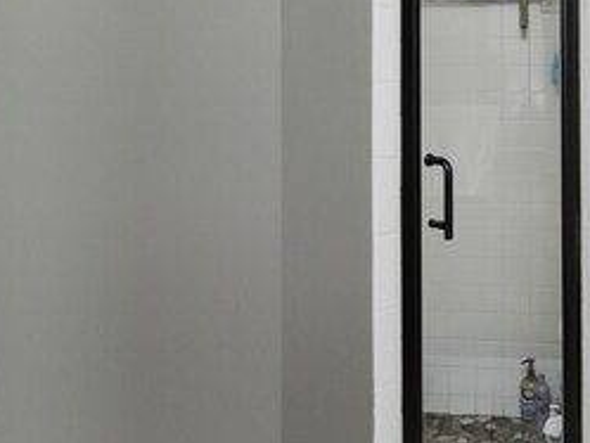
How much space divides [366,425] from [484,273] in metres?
0.85

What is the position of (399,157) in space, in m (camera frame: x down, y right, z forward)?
(-0.14, 0.23, 1.35)

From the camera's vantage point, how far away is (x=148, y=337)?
134 centimetres

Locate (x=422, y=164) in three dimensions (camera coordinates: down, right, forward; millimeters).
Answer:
(-138, 313, 1535)

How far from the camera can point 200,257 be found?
4.20 feet

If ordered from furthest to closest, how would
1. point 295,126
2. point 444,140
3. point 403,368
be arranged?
point 444,140, point 403,368, point 295,126

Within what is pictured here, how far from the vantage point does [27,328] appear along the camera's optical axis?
143 cm

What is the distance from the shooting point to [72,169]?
4.50 feet

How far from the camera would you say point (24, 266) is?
142 centimetres

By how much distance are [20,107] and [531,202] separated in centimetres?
136

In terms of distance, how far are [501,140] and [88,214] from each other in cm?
119

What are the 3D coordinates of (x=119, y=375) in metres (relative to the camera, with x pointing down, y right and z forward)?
(0.28, -0.30, 1.36)

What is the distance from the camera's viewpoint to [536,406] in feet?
6.54

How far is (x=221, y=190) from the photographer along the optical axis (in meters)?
1.25

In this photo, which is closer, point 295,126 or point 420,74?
point 295,126

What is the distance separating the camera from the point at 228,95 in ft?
4.04

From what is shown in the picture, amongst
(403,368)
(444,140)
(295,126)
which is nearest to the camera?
(295,126)

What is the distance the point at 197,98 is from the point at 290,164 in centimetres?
21

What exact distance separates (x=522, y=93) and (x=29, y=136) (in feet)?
4.28

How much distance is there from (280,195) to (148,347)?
0.39 metres

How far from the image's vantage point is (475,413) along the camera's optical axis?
2.03 m

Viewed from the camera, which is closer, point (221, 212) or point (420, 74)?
point (221, 212)

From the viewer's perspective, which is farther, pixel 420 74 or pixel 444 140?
pixel 444 140
